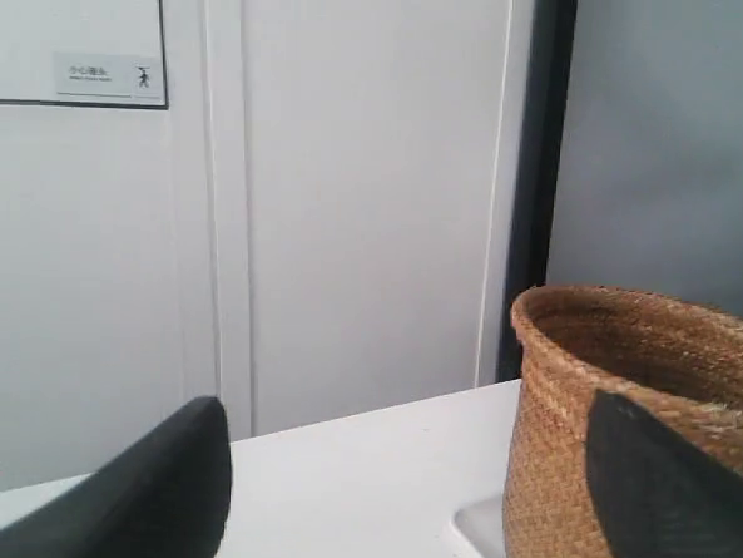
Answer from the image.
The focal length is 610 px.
The distance from the gripper fingertips to the basket at (x=564, y=477) is what? Write "None" for anything that's not in the picture.
Answer:
About 359 mm straight-line.
